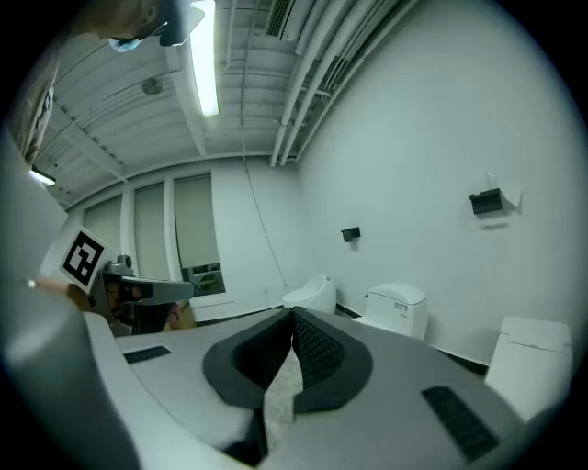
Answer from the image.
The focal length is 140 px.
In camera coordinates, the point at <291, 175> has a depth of 251 cm.
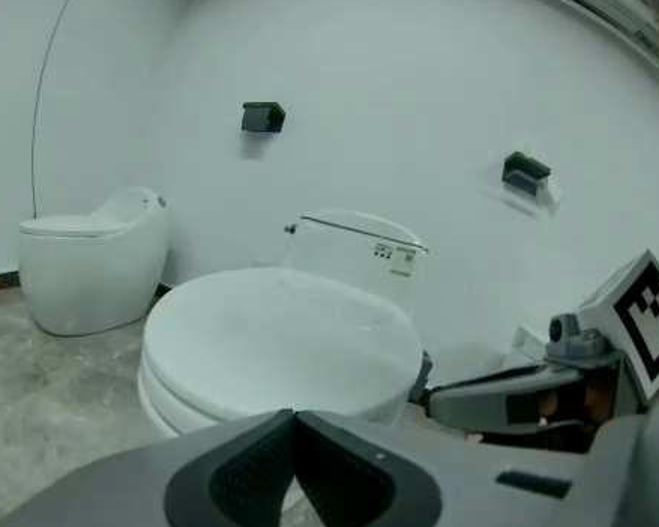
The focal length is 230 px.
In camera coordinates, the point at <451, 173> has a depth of 87 cm.
